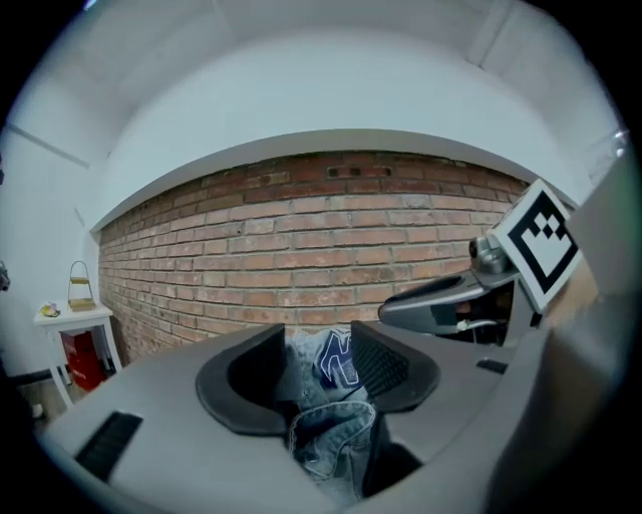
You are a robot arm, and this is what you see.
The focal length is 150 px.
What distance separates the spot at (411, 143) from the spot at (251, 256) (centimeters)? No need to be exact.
63 centimeters.

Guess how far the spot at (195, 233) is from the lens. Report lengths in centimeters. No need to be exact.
50 centimeters.

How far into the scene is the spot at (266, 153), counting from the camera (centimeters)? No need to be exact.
42 centimeters.

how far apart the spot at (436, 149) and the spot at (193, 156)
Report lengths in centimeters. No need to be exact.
83 centimeters.

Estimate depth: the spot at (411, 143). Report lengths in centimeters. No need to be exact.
37 centimeters.

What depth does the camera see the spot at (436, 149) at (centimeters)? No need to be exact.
37 centimeters.

